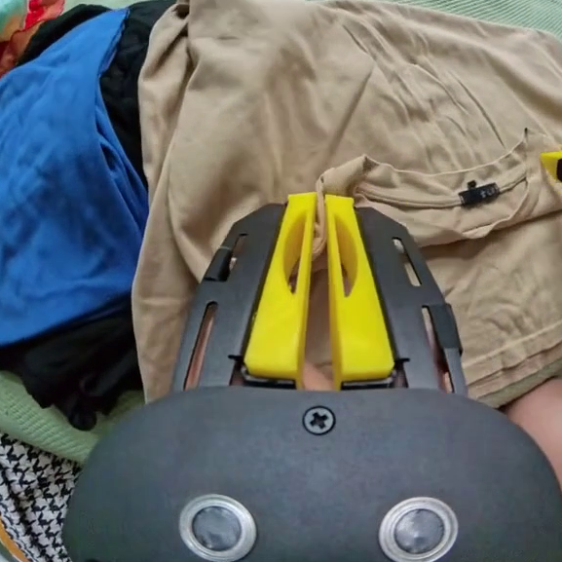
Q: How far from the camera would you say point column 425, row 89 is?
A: 6.4 inches
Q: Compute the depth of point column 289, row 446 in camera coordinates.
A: 2.1 inches
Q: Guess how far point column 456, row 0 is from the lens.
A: 6.5 inches
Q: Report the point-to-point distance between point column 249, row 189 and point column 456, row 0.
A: 14.6 inches
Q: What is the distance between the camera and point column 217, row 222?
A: 5.5 inches
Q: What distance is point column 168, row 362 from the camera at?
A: 6.3 inches
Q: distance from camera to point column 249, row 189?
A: 5.5 inches
